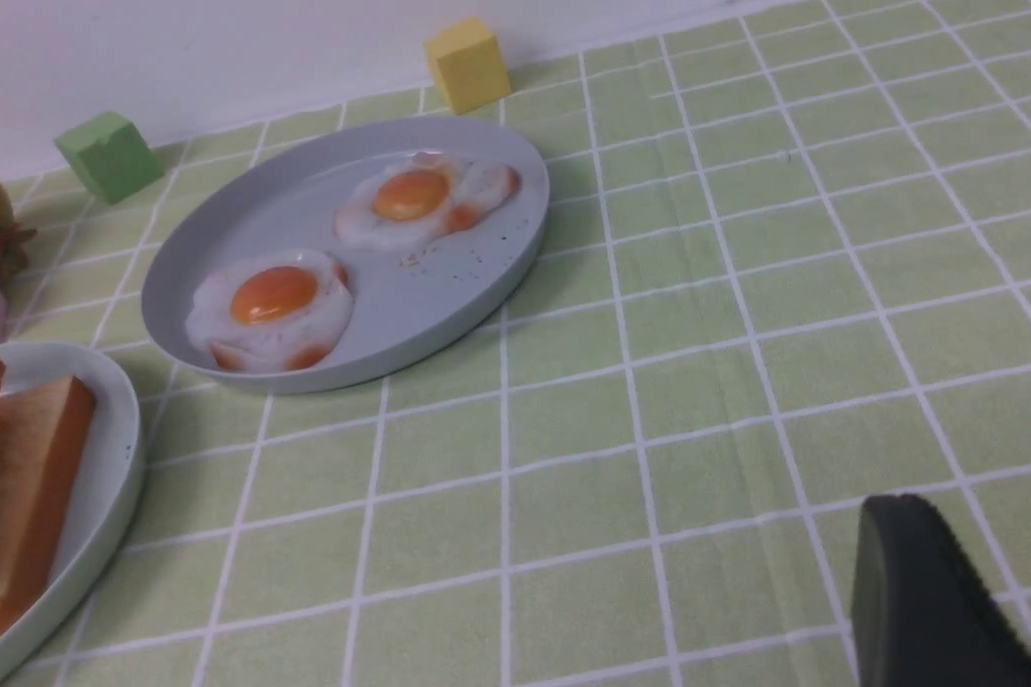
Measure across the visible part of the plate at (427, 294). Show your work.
Physical span ~ 18.3 cm
Edge pixels: (155, 342), (547, 170)
Span in the image = sqrt((547 - 155)**2 + (342 - 170)**2) = 428 px
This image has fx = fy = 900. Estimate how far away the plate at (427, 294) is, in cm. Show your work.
Distance = focal length * physical span / span in the image = 900 * 18.3 / 428 = 38.5 cm
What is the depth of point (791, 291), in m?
0.353
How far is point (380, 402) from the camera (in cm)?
34.9
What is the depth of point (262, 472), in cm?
33.5
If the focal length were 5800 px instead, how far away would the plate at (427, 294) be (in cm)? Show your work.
Distance = focal length * physical span / span in the image = 5800 * 18.3 / 428 = 248.0 cm
